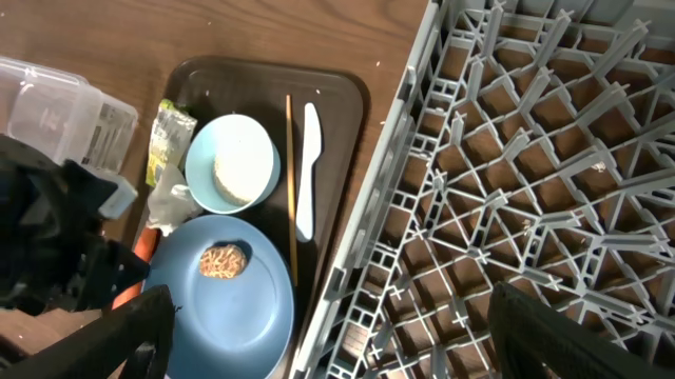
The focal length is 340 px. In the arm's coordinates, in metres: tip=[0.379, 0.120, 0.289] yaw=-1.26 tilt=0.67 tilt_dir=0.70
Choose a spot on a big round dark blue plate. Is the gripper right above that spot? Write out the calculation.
Big round dark blue plate: at (233, 330)
Spot straight below the gripper: (413, 266)
Offset right in the picture ≈ -0.220 m
Offset up in the picture ≈ -0.082 m
Picture right, in the arm's axes = (cos(yaw), sin(yaw)) = (cos(-1.26), sin(-1.26)) = (0.306, -0.952)
Picture up, in the arm's axes = (-sin(yaw), cos(yaw)) = (0.952, 0.306)
Move = offset right × picture right + offset up × picture up = -0.220 × (0.306, -0.952) + (-0.082) × (0.952, 0.306) = (-0.145, 0.184) m
Target = tip + move = (0.379, 0.120) + (-0.145, 0.184) = (0.234, 0.304) m
Length of the move = √((-0.145)² + 0.184²) = 0.234 m
Lined up (within 0.02 m)? 0.234 ≥ 0.02, so no
